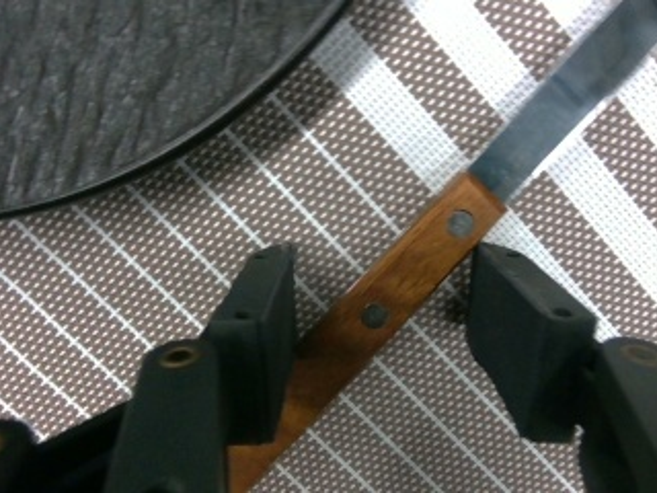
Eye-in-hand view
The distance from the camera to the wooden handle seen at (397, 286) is 103 mm.
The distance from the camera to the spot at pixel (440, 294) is 120 mm.
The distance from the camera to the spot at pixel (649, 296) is 111 mm.
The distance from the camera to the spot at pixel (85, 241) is 117 mm.
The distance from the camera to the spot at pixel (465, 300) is 120 mm.
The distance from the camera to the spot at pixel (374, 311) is 104 mm.
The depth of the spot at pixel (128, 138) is 92 mm.
